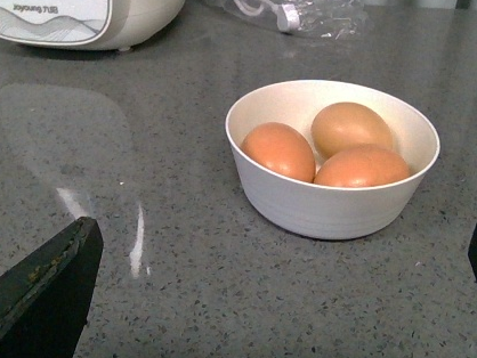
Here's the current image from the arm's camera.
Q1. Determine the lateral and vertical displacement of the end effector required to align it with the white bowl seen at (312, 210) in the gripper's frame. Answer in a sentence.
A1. The sideways and vertical offset from the gripper's axis to the white bowl seen at (312, 210) is 1.1 in right and 3.0 in down.

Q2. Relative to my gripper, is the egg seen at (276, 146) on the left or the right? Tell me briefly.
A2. Right.

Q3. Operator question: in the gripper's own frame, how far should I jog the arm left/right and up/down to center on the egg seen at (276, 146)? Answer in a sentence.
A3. The in-plane displacement from the gripper axis to the egg seen at (276, 146) amounts to 0.4 in right and 2.5 in down.

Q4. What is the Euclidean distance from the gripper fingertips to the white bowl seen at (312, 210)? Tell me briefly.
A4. Around 5.0 in to the white bowl seen at (312, 210).

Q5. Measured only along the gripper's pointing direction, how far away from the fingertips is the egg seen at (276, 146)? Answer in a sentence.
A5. That'd be 5.4 in.

